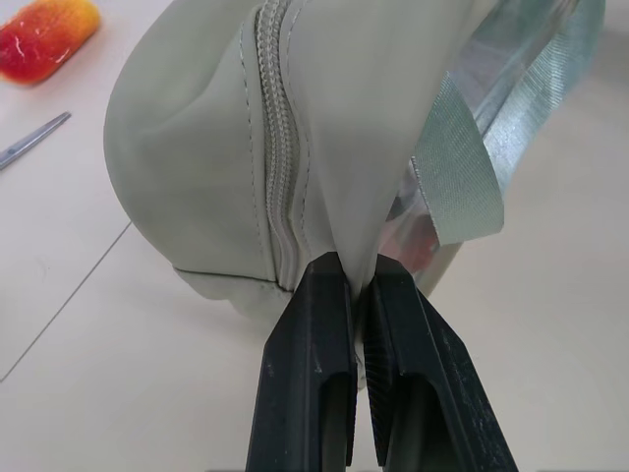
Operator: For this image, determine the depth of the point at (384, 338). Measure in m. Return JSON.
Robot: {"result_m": 0.07}
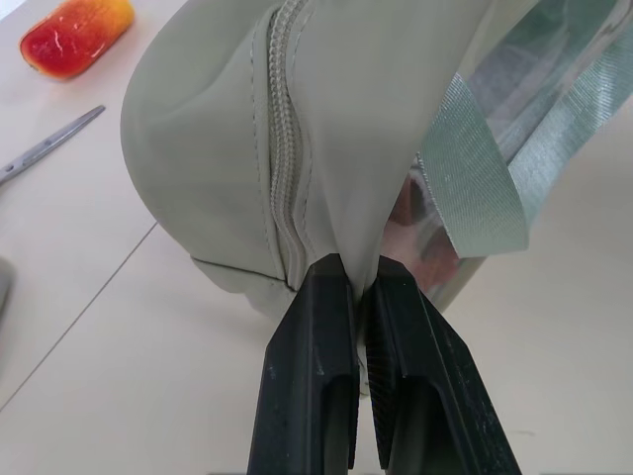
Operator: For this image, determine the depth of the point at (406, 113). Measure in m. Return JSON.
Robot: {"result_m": 0.07}
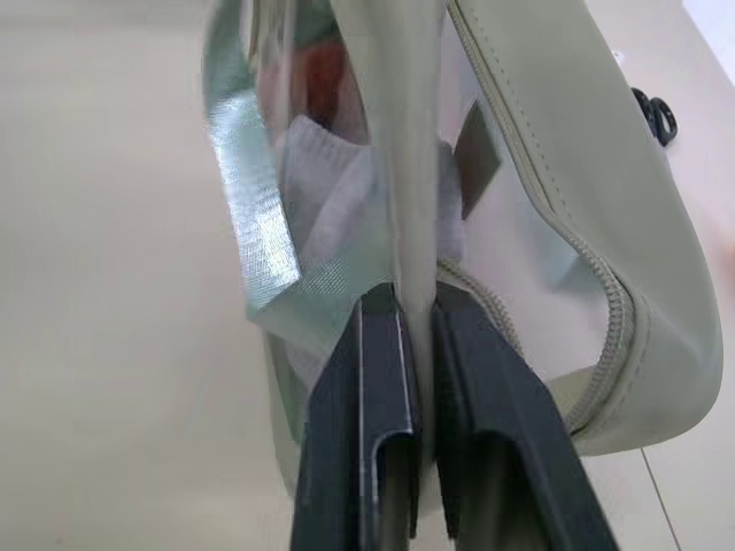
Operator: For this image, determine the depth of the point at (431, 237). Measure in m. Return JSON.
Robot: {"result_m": 0.08}
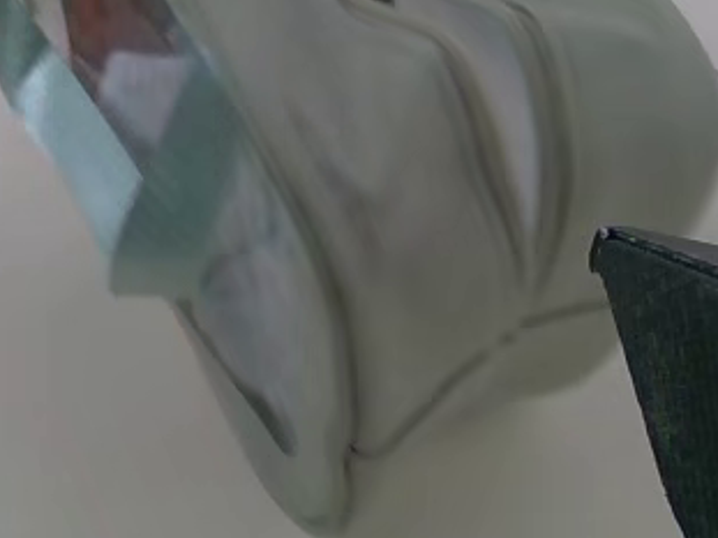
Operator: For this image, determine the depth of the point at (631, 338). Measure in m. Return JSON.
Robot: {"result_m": 0.10}
